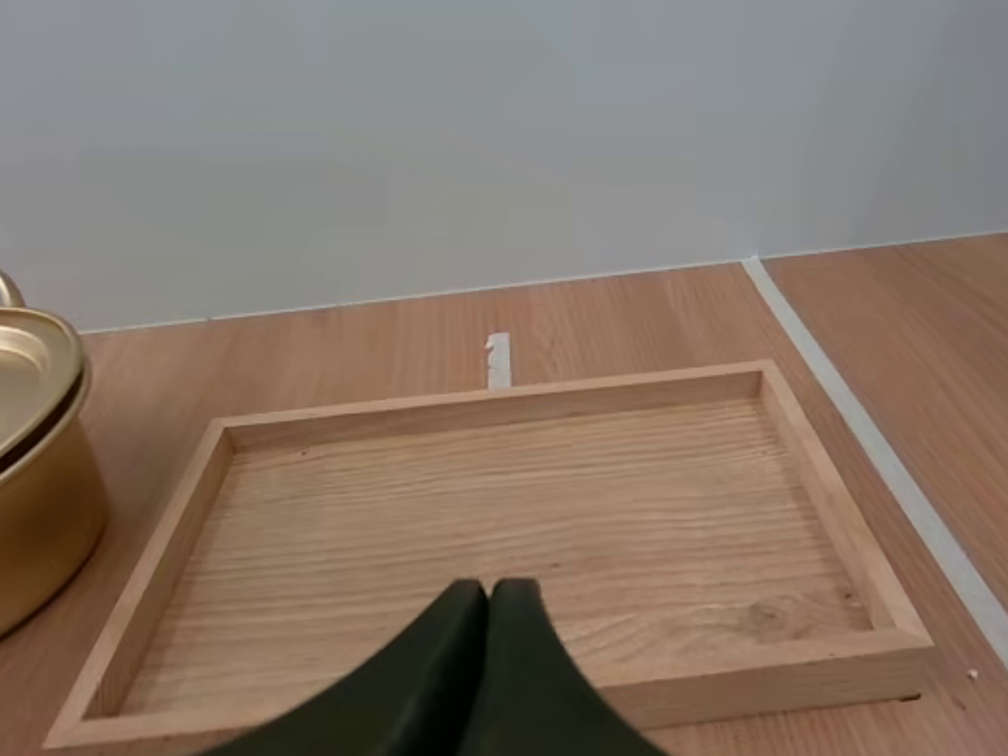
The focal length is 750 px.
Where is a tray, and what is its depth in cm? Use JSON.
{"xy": [514, 518], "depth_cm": 29.5}
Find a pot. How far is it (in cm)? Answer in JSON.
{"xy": [4, 489], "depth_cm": 24.7}
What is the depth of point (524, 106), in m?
0.408
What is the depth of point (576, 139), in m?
0.422
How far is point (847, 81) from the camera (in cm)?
41.6
